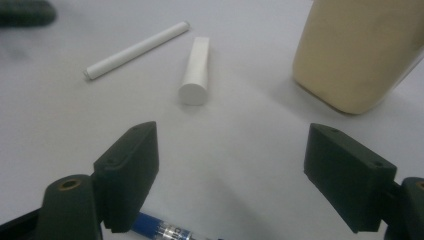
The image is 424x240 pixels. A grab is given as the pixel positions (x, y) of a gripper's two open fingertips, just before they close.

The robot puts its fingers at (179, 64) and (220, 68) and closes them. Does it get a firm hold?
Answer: Yes

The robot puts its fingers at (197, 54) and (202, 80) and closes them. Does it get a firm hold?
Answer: No

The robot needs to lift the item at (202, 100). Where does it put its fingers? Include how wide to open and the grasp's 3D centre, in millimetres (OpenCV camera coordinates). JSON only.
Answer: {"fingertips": [[178, 71], [219, 72]], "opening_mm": 43, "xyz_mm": [-14, -51, 232]}

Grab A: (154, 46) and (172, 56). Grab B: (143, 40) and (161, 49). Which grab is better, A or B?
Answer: B

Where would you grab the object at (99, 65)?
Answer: [[139, 37], [165, 52]]

